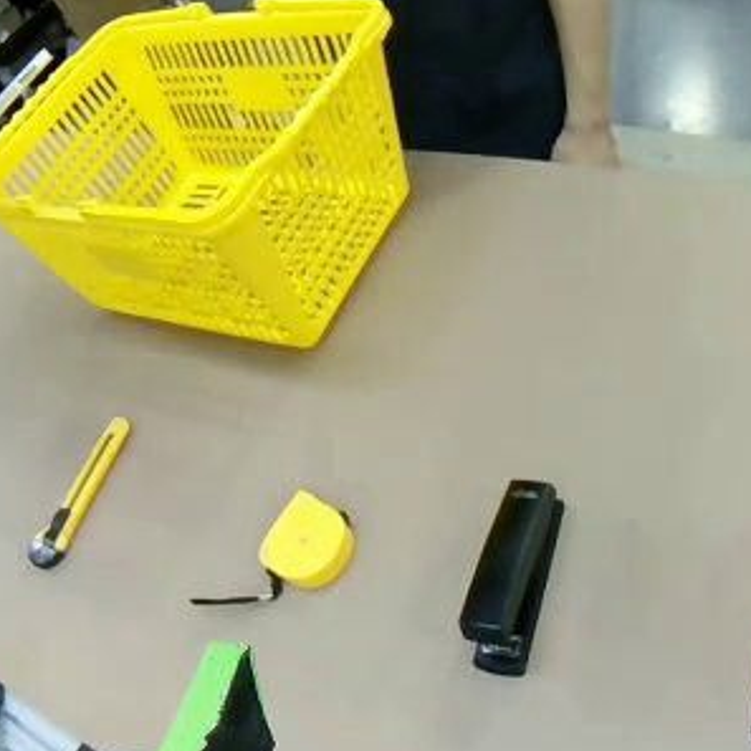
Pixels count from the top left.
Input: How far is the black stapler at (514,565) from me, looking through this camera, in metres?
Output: About 0.533m.
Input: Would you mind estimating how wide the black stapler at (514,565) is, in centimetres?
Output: My estimate is 3.9cm.
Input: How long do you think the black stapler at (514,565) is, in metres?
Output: I'd put the black stapler at (514,565) at 0.119m.
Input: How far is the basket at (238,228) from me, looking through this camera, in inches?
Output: Around 23.2in.
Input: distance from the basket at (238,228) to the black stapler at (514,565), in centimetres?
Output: Somewhere around 28.3cm.
